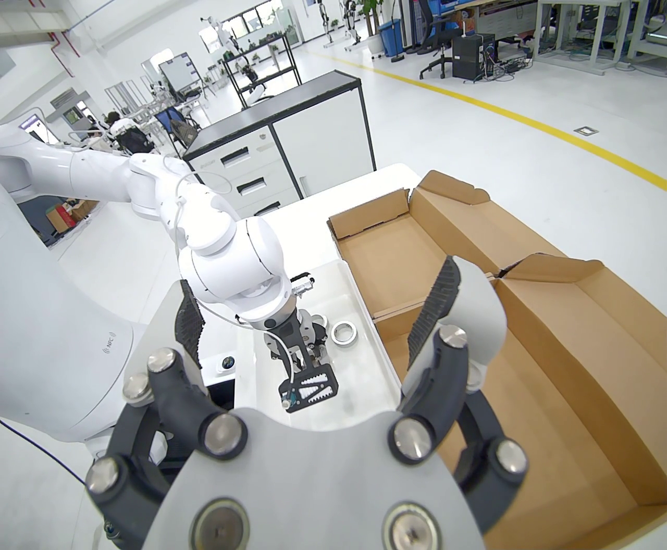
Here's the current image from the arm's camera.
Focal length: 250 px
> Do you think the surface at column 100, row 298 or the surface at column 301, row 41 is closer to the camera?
the surface at column 100, row 298
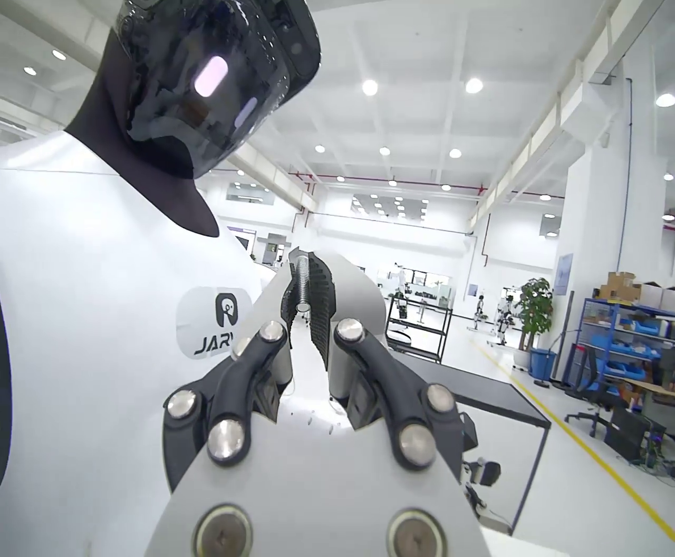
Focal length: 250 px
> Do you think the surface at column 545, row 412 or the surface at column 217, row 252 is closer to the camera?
the surface at column 217, row 252
